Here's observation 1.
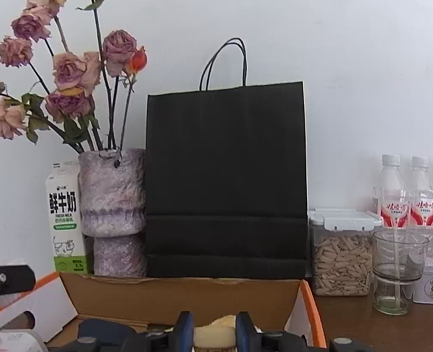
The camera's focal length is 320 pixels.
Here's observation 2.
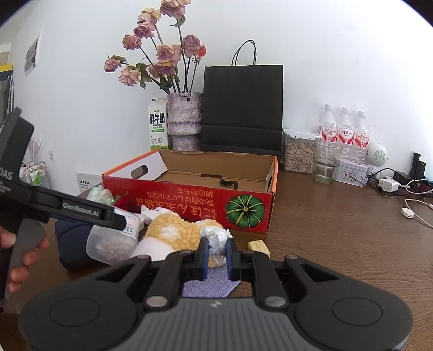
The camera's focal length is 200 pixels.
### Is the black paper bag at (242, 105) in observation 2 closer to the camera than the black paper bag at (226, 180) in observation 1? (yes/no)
No.

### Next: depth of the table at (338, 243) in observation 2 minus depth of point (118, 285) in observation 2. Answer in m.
About 0.211m.

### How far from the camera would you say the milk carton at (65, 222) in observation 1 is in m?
About 0.550m.

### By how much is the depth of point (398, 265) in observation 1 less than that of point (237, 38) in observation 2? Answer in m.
0.175m.

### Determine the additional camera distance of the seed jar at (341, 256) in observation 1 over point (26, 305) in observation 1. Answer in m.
About 0.131m.

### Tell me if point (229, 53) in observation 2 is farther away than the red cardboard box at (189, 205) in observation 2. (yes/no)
Yes.

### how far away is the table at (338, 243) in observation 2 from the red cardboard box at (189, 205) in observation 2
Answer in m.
About 0.249m.

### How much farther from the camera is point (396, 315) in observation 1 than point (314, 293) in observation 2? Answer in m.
0.299m.

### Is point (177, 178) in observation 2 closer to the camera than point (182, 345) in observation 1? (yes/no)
No.

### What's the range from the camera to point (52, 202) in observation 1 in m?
About 0.549m.

